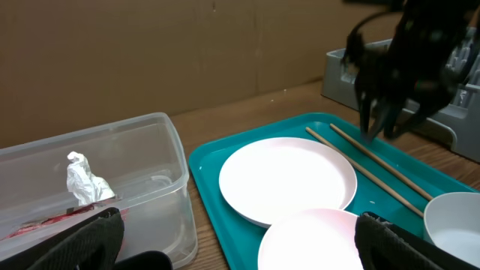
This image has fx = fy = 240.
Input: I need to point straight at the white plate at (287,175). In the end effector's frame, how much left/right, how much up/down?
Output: 70 mm to the right, 140 mm down
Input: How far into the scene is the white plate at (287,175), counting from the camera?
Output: 360 mm
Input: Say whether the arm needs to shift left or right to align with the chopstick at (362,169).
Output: right
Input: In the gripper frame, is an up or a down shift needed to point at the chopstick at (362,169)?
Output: down
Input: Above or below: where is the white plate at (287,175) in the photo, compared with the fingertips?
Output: above
